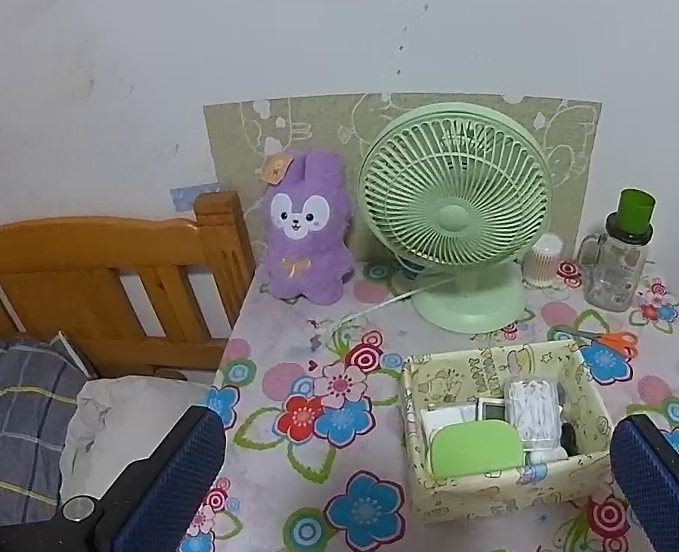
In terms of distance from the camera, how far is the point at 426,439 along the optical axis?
18.61 inches

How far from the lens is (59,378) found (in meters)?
0.861

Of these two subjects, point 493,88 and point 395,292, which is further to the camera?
point 395,292

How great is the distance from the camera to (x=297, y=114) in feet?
2.139

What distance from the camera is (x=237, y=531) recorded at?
43.7cm

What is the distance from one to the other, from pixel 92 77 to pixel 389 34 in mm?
478

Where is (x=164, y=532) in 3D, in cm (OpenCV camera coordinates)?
(-3.8, 5.2, 8.1)

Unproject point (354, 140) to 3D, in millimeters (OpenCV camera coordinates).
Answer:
(18, -200, 668)

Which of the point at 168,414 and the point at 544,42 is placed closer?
the point at 544,42

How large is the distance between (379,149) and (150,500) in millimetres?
442

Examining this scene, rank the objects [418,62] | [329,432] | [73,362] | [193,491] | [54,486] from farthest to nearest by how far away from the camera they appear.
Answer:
[73,362] > [54,486] > [418,62] > [329,432] > [193,491]

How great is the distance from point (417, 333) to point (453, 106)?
1.075 ft

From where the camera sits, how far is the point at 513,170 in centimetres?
43.3

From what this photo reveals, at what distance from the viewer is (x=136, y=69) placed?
2.044 feet

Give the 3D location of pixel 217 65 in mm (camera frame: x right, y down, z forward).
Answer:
(-187, -303, 615)

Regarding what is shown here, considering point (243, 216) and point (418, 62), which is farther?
point (243, 216)

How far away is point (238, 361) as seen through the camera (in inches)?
25.05

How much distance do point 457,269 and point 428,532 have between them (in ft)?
1.004

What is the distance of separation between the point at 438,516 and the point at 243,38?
642 mm

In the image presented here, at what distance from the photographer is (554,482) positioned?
0.363 m

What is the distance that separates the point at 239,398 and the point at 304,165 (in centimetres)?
33.9

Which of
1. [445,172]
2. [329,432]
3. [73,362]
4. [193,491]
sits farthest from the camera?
[73,362]

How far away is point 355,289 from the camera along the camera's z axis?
0.736 metres
